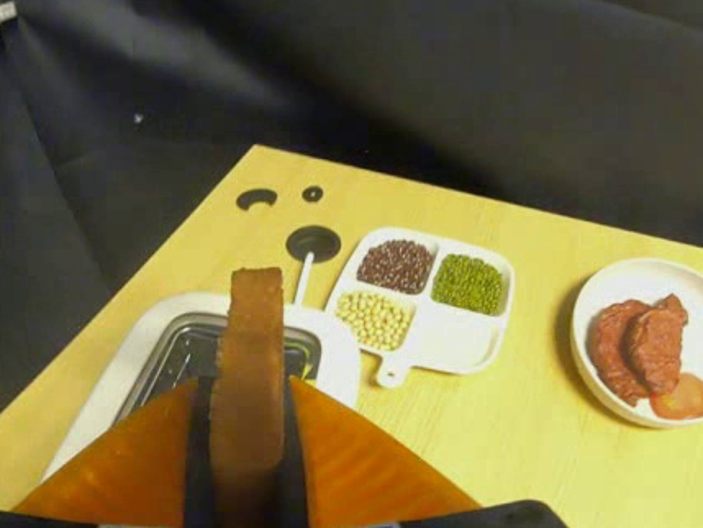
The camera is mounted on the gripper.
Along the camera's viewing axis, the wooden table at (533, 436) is 0.403 m out.
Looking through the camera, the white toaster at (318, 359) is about 0.263 m away.
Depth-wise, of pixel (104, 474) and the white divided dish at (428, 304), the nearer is pixel (104, 474).
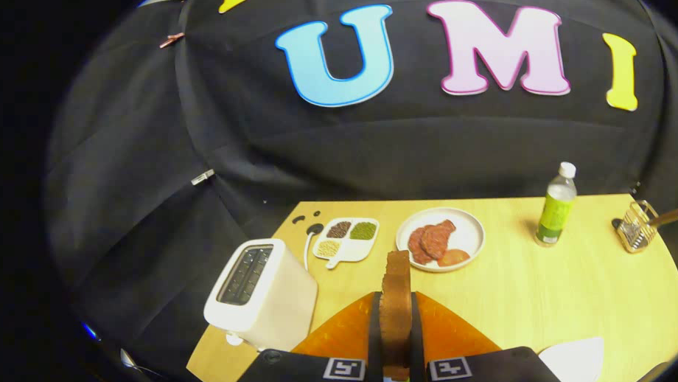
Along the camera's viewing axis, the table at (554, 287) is 0.281 m out.
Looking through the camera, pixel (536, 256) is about 0.365 m away.
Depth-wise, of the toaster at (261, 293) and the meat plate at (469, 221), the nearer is the toaster.
